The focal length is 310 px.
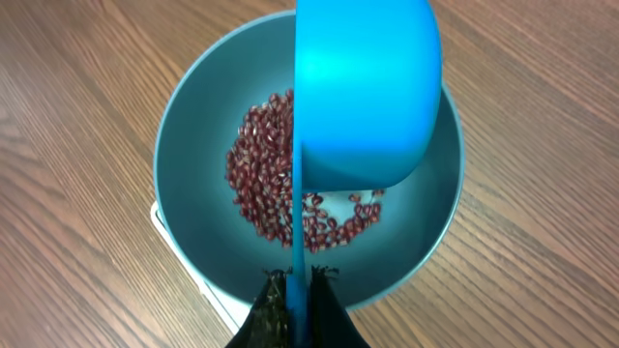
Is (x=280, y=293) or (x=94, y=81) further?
(x=94, y=81)

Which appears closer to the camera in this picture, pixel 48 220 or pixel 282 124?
pixel 282 124

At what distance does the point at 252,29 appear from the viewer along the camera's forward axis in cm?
18.6

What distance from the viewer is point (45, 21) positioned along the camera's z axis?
34.0 centimetres

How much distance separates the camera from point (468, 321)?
0.764ft

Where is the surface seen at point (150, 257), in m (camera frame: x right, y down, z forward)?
(-0.140, 0.076, 0.278)

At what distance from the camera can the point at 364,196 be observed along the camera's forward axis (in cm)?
22.2

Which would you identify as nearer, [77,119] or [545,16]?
[545,16]

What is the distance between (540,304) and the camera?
228 millimetres

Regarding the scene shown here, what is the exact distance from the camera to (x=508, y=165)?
24.7 cm

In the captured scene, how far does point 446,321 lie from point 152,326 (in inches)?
9.51

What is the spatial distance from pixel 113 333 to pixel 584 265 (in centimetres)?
38.3

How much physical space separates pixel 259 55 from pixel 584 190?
0.260 meters

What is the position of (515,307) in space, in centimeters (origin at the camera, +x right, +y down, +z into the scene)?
(15.4, 10.0, 23.0)

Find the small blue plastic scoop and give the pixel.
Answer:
[368,87]

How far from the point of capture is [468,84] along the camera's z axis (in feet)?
0.861

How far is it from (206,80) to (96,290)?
0.225 metres

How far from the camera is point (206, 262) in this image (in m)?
0.174
